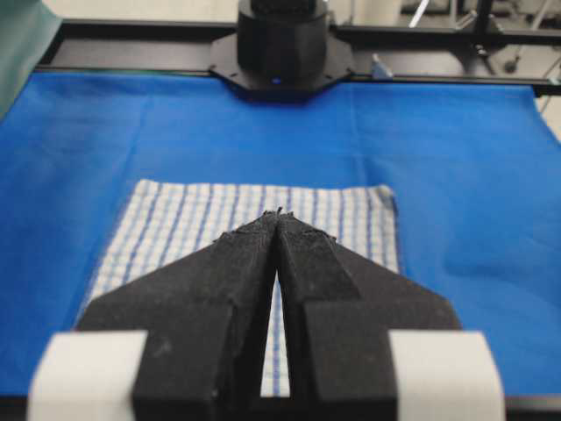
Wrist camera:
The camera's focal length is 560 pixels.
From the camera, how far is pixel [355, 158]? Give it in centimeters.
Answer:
Depth: 64.8cm.
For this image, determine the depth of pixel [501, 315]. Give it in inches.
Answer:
Roughly 3.7in.
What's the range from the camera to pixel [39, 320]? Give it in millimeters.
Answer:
The depth is 95mm.
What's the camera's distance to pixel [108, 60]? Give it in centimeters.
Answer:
Pixel [108, 60] sits about 77.4cm away.
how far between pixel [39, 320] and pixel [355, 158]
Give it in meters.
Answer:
It comes to 0.575m.
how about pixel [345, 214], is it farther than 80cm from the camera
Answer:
no
